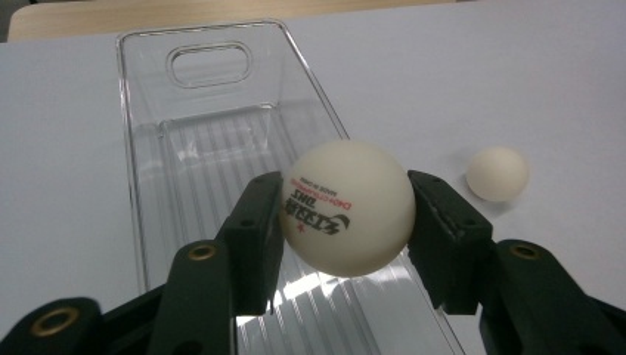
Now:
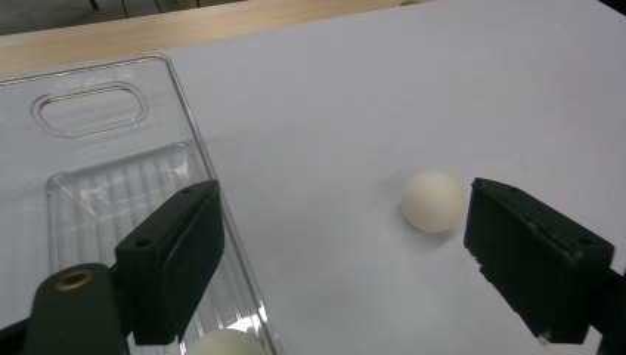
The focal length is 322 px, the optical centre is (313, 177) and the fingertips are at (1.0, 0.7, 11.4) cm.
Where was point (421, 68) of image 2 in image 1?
[478, 61]
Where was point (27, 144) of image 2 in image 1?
[153, 89]
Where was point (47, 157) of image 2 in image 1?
[165, 104]
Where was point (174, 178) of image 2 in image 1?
[258, 138]
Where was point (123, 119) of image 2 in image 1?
[230, 76]
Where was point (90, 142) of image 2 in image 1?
[199, 95]
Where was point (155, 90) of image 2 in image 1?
[263, 54]
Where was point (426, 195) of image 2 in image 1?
[493, 170]
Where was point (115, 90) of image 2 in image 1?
[233, 50]
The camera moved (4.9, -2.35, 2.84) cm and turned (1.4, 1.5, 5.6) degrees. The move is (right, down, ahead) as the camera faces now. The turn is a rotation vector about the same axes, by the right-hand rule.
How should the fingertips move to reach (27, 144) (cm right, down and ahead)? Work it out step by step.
Same point in image 1: (153, 89)
Lens distortion: small
Corrected for the turn = (153, 89) rotated by (-1.4, -1.5, -5.6) degrees = (136, 113)
Disparity in x = 136 - 27 = 109 px
Pixels from centre = 136 - 313 = -177 px
Depth = (focal length * move right - pixels from centre * move ahead) / disparity = (322 * 4.9 - (-177) * 2.84) / 109 = (1577.8 - (-502.68)) / 109 = 2080.48 / 109 = 19.1 cm
Right of the camera ~ -17.2 cm
Down from the camera ~ -2.0 cm
Offset = (right, down, depth) - fingertips = (-17.2, -2.0, 19.1) - (1.0, 0.7, 11.4) = (-18.2, -2.7, 7.7) cm
Would closing now pinch that exact spot? no
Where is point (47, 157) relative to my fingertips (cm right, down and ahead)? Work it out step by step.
Same point in image 1: (165, 104)
Lens distortion: small
Corrected for the turn = (165, 104) rotated by (-1.4, -1.5, -5.6) degrees = (149, 127)
Disparity in x = 149 - 47 = 102 px
Pixels from centre = 149 - 313 = -164 px
Depth = (focal length * move right - pixels from centre * move ahead) / disparity = (322 * 4.9 - (-164) * 2.84) / 102 = (1577.8 - (-465.76)) / 102 = 2043.56 / 102 = 20.0 cm
Right of the camera ~ -16.7 cm
Down from the camera ~ -1.3 cm
Offset = (right, down, depth) - fingertips = (-16.7, -1.3, 20.0) - (1.0, 0.7, 11.4) = (-17.7, -2.0, 8.6) cm
Would closing now pinch that exact spot? no
